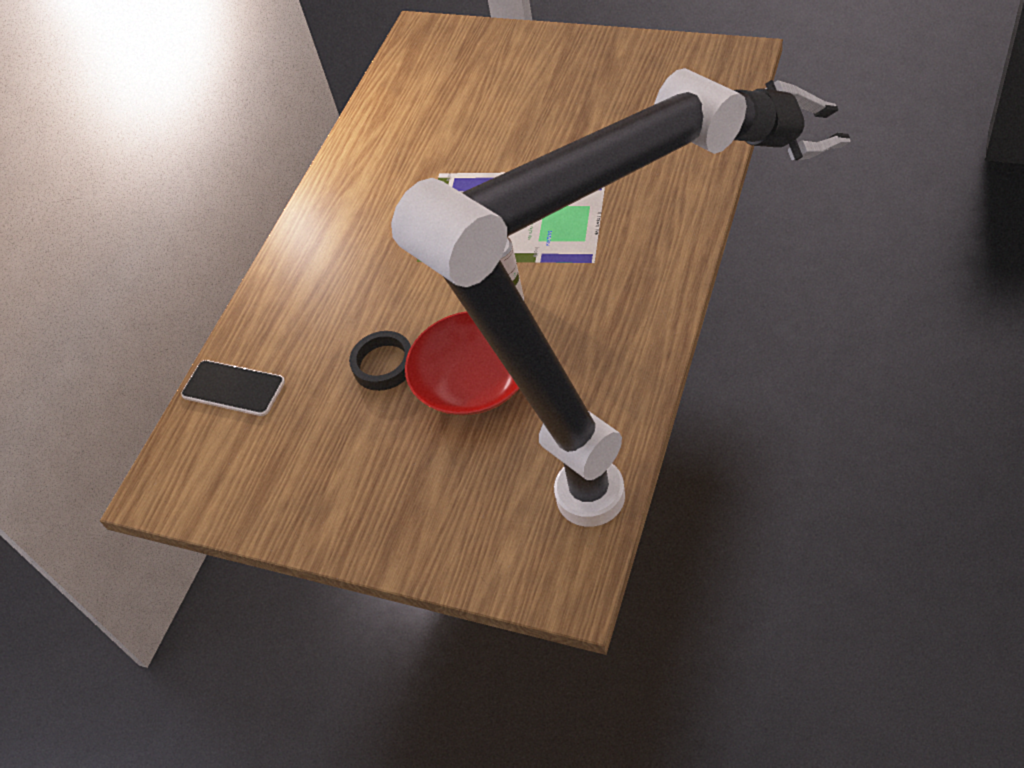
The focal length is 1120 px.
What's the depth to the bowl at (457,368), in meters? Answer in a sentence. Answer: The camera is 1.70 m from the bowl at (457,368).
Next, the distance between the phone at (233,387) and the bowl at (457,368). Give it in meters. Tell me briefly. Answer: Around 0.35 m.
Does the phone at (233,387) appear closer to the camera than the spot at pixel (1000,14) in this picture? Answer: yes
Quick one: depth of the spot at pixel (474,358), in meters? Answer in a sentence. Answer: The depth is 1.71 m.
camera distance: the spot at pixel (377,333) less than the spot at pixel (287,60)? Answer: yes
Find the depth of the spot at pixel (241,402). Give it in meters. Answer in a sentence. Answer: The spot at pixel (241,402) sits about 1.72 m away.
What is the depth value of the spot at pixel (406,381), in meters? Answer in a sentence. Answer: Its depth is about 1.70 m.
